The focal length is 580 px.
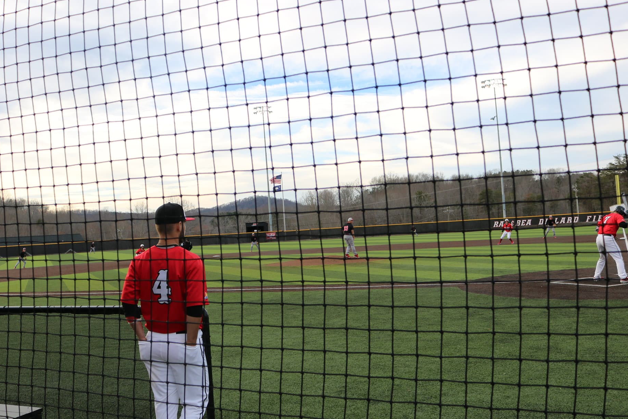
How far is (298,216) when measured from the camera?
3.37 meters

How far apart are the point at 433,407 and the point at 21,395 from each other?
361 centimetres

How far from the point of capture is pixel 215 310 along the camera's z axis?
11.0 m

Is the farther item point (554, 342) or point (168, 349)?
point (554, 342)

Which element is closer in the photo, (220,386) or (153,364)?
(153,364)

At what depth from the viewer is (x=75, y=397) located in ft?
17.0

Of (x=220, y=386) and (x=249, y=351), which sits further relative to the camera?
(x=249, y=351)

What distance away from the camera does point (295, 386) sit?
18.2ft

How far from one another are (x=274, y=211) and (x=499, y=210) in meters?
38.2

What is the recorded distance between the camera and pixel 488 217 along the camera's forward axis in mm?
3794

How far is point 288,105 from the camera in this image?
10.2ft

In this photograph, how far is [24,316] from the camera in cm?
849

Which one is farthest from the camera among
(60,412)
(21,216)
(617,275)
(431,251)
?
(431,251)

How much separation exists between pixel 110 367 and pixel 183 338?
184 centimetres

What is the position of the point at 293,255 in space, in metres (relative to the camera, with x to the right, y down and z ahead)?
(-0.96, 2.12, 26.49)

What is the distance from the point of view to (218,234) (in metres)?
3.75

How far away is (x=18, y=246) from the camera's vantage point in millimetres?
5062

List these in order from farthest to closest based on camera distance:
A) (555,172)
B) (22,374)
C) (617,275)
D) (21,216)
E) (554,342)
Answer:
(617,275) → (554,342) → (22,374) → (21,216) → (555,172)

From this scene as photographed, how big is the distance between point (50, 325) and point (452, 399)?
17.4ft

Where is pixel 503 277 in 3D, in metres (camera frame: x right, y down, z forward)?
(4.47, 1.60, 14.14)

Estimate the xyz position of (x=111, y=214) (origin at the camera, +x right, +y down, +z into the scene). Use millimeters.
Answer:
(-1481, 36, 4124)

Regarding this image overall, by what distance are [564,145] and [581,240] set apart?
2565 cm

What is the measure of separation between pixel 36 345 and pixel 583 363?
5971 millimetres
